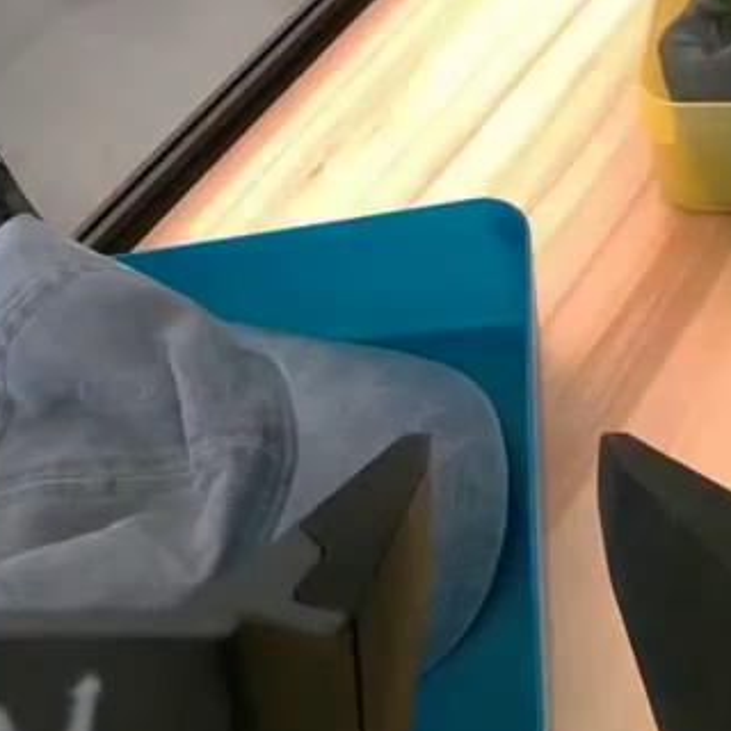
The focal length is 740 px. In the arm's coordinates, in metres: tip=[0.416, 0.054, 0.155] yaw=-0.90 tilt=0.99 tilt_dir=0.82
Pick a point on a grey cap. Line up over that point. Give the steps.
Grey cap: pixel (133, 430)
Where the gripper would land: (593, 689)
Gap right in the image ≈ -0.132 m
Gap up in the image ≈ 0.067 m
Image right, in the arm's axes = (cos(yaw), sin(yaw)) = (cos(-0.90), sin(-0.90)) = (0.622, -0.783)
Image up, in the arm's axes = (-sin(yaw), cos(yaw)) = (0.783, 0.622)
Move = gap right × image right + gap up × image up = -0.132 × (0.622, -0.783) + 0.067 × (0.783, 0.622) = (-0.030, 0.145) m
Target = tip + move = (0.416, 0.054) + (-0.030, 0.145) = (0.386, 0.199) m
Length of the move = √((-0.030)² + 0.145²) = 0.148 m
Lined up to begin with (within 0.02 m)? 0.148 ≥ 0.02, so no
